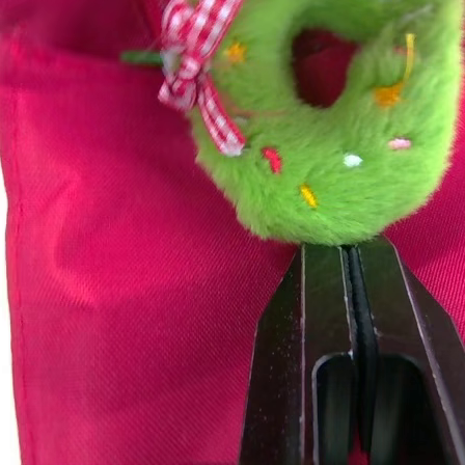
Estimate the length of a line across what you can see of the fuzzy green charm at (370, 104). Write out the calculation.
Physical span ~ 4.5 cm
Endpoints: (221, 97), (457, 109)
Apparent span = sqrt((457 - 221)**2 + (109 - 97)**2) = 236 px
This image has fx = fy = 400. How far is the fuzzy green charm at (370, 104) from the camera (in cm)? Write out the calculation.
Depth = focal length * physical span / apparent span = 400 * 4.5 / 236 = 7.6 cm
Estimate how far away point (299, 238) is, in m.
0.08
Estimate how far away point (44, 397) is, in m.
0.09
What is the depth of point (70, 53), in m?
0.10
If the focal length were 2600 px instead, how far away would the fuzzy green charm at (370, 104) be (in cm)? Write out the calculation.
Depth = focal length * physical span / apparent span = 2600 * 4.5 / 236 = 49.6 cm
